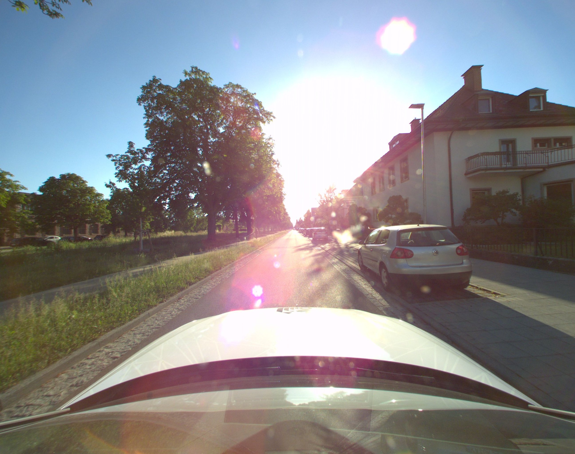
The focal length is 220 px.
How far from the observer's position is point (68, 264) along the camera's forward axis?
7.98 m

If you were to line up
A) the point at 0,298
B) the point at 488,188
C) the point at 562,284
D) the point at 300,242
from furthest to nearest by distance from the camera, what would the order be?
the point at 300,242, the point at 488,188, the point at 0,298, the point at 562,284

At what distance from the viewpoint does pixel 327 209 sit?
38.9 meters

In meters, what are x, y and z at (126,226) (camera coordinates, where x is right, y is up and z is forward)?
(-32.52, -0.12, 42.29)

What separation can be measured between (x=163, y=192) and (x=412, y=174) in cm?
1991

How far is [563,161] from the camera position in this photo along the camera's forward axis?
14165 mm

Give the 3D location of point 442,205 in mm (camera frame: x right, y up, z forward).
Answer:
(10025, 1313, 14250)

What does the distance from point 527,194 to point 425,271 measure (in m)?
16.2

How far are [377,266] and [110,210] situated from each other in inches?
1942

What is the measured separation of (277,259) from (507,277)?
26.0ft

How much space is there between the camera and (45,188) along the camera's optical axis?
3050cm

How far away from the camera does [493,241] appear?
1227 cm

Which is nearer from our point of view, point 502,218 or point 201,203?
point 502,218

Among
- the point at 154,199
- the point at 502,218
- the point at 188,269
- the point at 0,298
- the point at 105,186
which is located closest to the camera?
the point at 0,298

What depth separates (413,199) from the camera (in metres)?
17.1

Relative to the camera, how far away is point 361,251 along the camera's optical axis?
7.30 metres

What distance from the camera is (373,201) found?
25.9m

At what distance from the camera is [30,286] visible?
5.48m

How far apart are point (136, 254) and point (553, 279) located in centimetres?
1559

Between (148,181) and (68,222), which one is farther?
(68,222)

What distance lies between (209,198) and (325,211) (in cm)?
2302

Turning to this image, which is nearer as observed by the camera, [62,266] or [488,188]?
[62,266]

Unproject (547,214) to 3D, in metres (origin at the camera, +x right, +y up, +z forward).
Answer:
(14.08, 0.63, 11.83)
